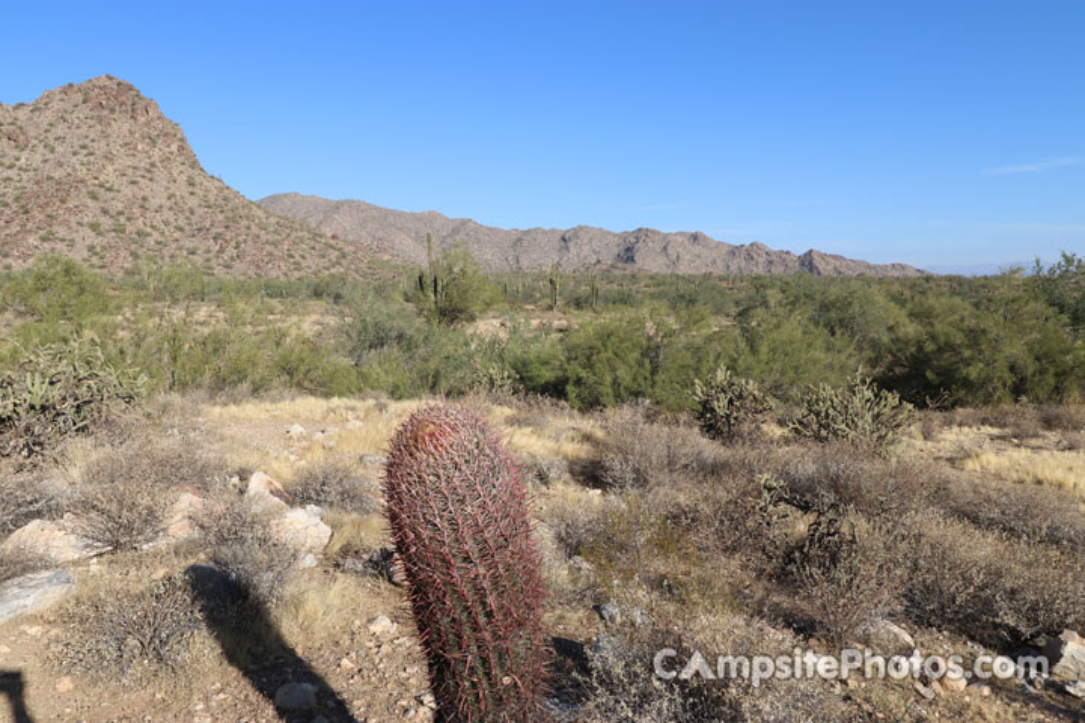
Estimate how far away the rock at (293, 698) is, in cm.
317.2
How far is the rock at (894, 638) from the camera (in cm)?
371.1
